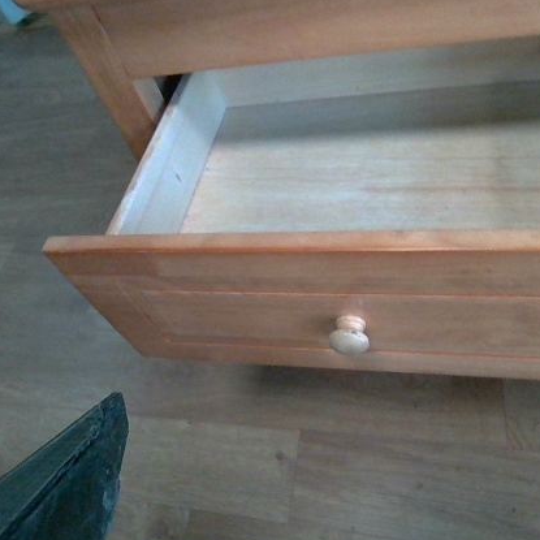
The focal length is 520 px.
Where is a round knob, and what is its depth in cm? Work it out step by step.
Location: (349, 341)
Edge pixels: (349, 315), (349, 354)
Span in pixels = 354 − 315 = 39 px
Physical span ≈ 2.5 cm
Depth = focal length × physical span ÷ span in pixels = 520 × 2.5 ÷ 39 = 33.3 cm
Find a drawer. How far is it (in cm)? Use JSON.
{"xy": [459, 198], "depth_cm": 41.8}
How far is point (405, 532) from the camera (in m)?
0.56
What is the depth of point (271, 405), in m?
0.68
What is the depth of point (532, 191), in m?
0.40
